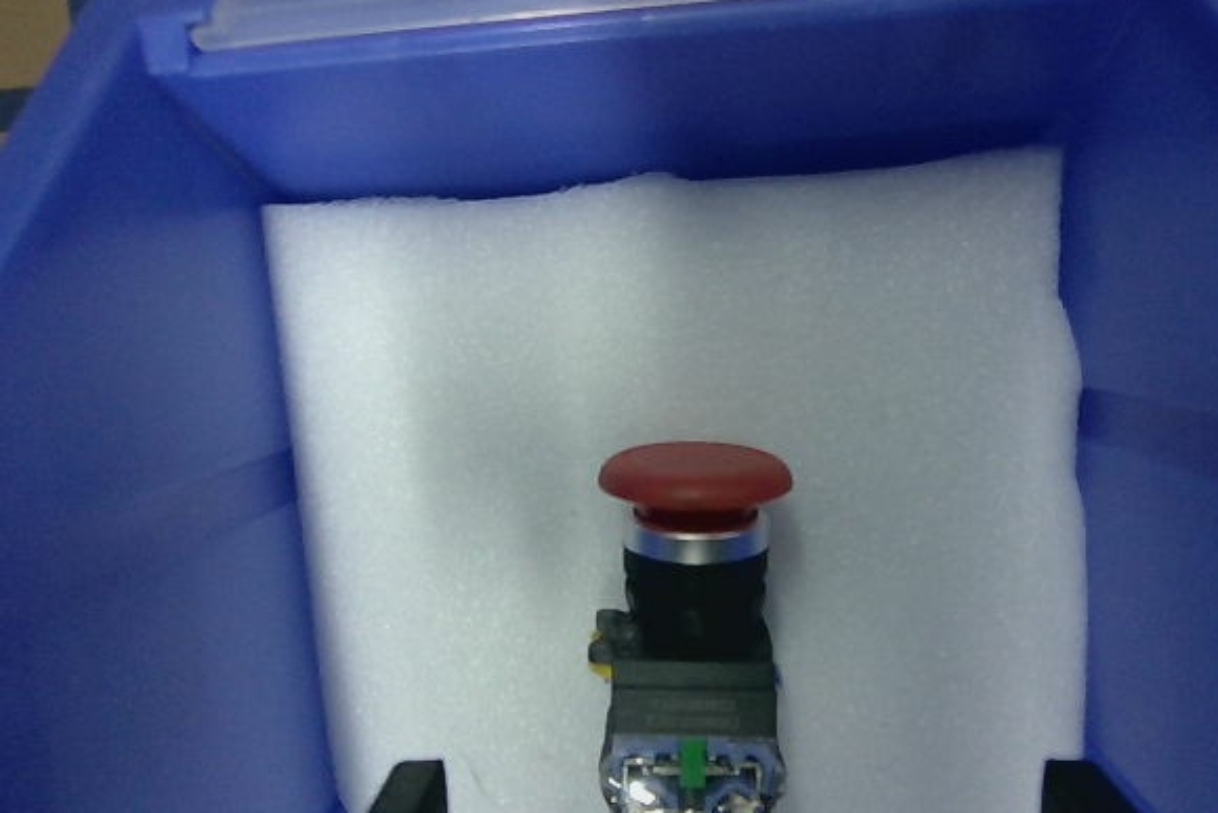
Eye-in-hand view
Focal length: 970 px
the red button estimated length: 0.036 metres
